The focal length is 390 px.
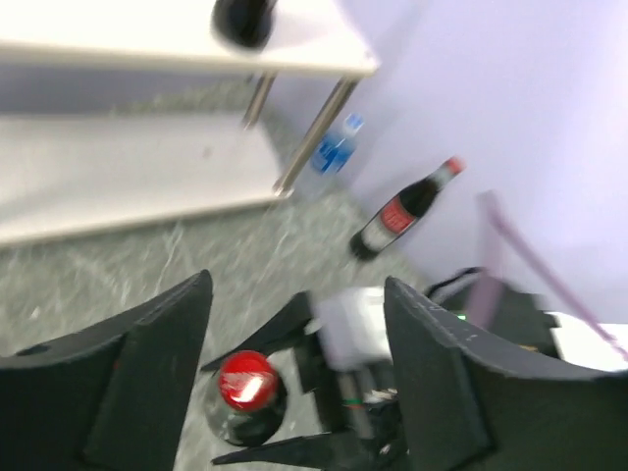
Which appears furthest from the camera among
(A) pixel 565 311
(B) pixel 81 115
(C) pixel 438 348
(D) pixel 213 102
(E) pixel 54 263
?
(D) pixel 213 102

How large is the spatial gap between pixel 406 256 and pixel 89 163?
2.055 ft

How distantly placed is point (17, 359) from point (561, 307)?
815 mm

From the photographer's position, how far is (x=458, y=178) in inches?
28.24

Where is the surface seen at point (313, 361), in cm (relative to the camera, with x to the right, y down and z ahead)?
(0.1, 9.3, 28.8)

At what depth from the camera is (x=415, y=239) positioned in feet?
2.760

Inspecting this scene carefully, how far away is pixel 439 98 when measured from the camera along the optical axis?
67.4cm

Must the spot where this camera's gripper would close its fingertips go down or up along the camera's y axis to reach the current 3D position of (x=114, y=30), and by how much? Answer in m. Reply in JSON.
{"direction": "up", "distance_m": 0.193}

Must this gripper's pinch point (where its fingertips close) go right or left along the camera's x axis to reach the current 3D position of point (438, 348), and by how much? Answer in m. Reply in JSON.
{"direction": "right", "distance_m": 0.034}

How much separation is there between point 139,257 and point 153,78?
1.188 feet

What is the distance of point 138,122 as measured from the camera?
2.083ft

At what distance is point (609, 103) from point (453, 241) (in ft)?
1.132

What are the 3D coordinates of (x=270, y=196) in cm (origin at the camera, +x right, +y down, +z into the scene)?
(-7.5, -7.3, 68.0)

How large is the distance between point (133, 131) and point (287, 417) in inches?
20.10

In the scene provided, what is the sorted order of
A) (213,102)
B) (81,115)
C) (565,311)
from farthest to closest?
(213,102)
(565,311)
(81,115)

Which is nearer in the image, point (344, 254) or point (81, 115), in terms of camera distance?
point (81, 115)

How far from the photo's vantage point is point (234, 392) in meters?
0.188

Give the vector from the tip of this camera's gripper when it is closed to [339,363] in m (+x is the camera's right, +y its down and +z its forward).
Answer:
(0.020, 0.050, 0.058)

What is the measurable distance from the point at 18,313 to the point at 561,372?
1.977ft

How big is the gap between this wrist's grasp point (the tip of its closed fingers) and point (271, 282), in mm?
528

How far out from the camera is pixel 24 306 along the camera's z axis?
49.4cm

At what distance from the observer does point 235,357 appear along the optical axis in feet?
0.652

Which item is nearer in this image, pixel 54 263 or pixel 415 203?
pixel 54 263

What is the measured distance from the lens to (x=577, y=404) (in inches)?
1.80

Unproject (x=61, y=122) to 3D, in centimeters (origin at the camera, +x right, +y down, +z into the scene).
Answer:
(-37.9, -17.5, 57.3)

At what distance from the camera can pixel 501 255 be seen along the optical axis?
73.0cm

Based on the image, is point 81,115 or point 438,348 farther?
point 81,115
